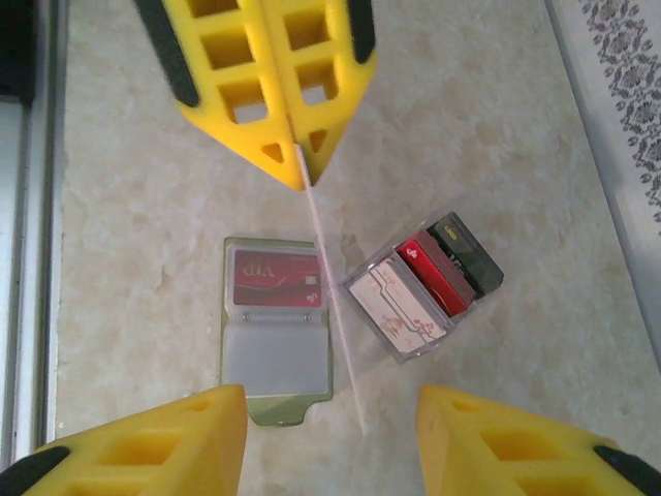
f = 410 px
Moving a pointer leftward across the image, is the white VIP card seen at (390, 299) reached after the red card seen at (270, 278)?
Answer:
No.
To pass between the red card seen at (270, 278) and the white VIP card seen at (390, 299) without going around either, which side of the white VIP card seen at (390, 299) should the fingers skim past, right or left?
Answer:
Left.
